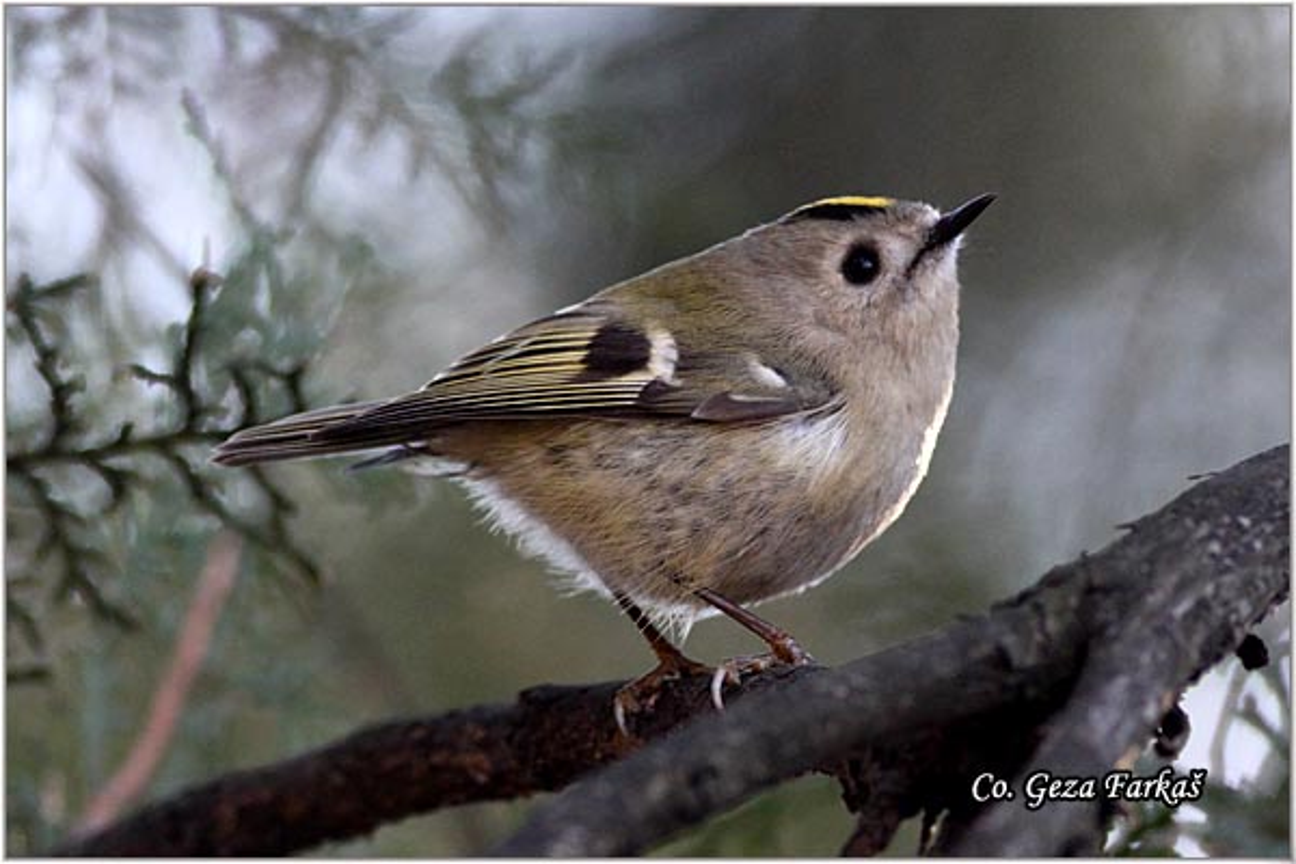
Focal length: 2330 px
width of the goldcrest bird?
4.4 cm

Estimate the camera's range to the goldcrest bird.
24.7 cm

